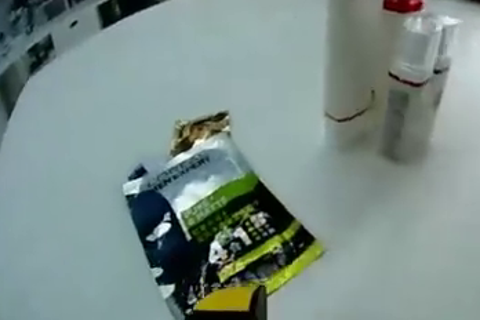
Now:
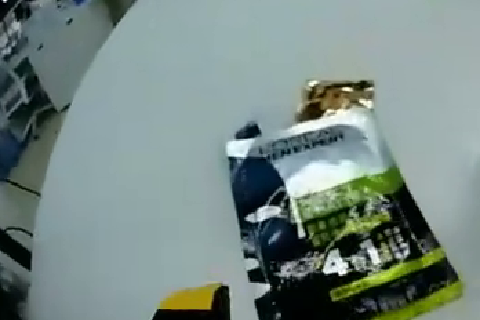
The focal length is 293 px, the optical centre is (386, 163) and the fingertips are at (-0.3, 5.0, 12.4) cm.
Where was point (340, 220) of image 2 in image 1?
[216, 220]
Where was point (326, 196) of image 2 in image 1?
[202, 205]
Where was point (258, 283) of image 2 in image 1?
[165, 285]
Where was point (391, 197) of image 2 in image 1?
[251, 193]
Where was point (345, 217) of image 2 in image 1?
[219, 216]
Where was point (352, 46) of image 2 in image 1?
[211, 86]
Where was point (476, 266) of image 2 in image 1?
[332, 229]
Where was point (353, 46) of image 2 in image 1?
[212, 86]
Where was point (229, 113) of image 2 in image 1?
[120, 163]
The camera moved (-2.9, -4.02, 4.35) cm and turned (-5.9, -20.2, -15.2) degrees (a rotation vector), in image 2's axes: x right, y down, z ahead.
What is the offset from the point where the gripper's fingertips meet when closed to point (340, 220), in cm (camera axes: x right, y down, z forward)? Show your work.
Same point in image 1: (216, 220)
Lens distortion: significant, but it mostly cancels in the depth
Corrected for the turn = (216, 220) rotated by (5.9, 20.2, 15.2) degrees = (331, 156)
Parallax in y = 156 - 220 = -64 px
Pixels from centre = 156 - 163 = -7 px
Depth = (focal length * move down - pixels from centre * move ahead) / parallax = (293 * (-4.02) - (-7) * 4.35) / (-64) = (-1177.86 - (-30.45)) / (-64) = -1147.41 / (-64) = 17.9 cm
Right of the camera = (x - centre x) * depth / focal length = (340 - 386) * 17.9 / 293 = -2.8 cm
Down from the camera = (y - centre y) * depth / focal length = (220 - 163) * 17.9 / 293 = 3.5 cm
Offset = (right, down, depth) - fingertips = (-2.8, 3.5, 17.9) - (-0.3, 5.0, 12.4) = (-2.5, -1.5, 5.5) cm
Between the fingers? no
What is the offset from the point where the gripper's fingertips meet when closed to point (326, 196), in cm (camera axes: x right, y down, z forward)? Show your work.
Same point in image 1: (202, 205)
Lens distortion: significant, but it mostly cancels in the depth
Corrected for the turn = (202, 205) rotated by (5.9, 20.2, 15.2) degrees = (323, 141)
Parallax in y = 141 - 196 = -55 px
Pixels from centre = 141 - 163 = -22 px
Depth = (focal length * move down - pixels from centre * move ahead) / parallax = (293 * (-4.02) - (-22) * 4.35) / (-55) = (-1177.86 - (-95.7)) / (-55) = -1082.16 / (-55) = 19.7 cm
Right of the camera = (x - centre x) * depth / focal length = (326 - 386) * 19.7 / 293 = -4.0 cm
Down from the camera = (y - centre y) * depth / focal length = (196 - 163) * 19.7 / 293 = 2.2 cm
Offset = (right, down, depth) - fingertips = (-4.0, 2.2, 19.7) - (-0.3, 5.0, 12.4) = (-3.7, -2.8, 7.3) cm
Between the fingers? no
